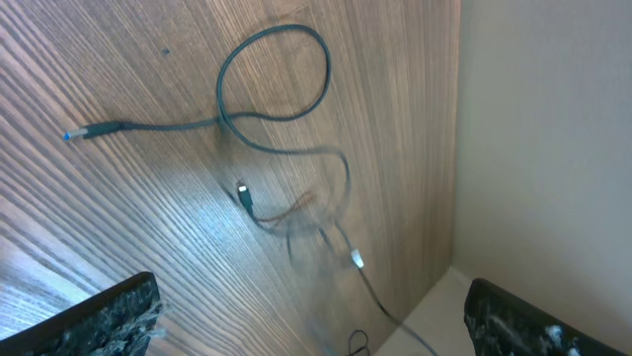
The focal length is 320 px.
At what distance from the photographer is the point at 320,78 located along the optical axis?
387 millimetres

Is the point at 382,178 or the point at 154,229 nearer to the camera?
the point at 154,229

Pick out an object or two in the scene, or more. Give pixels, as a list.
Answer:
- cables [223, 118]

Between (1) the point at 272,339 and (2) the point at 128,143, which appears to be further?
(1) the point at 272,339

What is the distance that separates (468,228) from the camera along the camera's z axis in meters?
0.857

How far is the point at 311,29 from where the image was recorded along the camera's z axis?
1.150 ft

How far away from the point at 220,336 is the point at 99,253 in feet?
0.779

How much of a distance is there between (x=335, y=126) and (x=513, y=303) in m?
0.376

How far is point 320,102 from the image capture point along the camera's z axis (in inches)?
15.87

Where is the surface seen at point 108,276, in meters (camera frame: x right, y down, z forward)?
(-0.210, 0.098, 0.319)

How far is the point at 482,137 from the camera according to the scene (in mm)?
638

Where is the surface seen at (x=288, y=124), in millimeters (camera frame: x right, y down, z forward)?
(-33, -66, 385)

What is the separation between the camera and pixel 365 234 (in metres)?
0.609

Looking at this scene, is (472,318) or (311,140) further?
(311,140)

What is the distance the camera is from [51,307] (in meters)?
0.297

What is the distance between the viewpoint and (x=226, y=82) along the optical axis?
1.034 feet

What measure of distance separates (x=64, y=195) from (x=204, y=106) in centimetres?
14.0

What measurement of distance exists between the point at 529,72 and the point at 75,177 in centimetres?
60.3
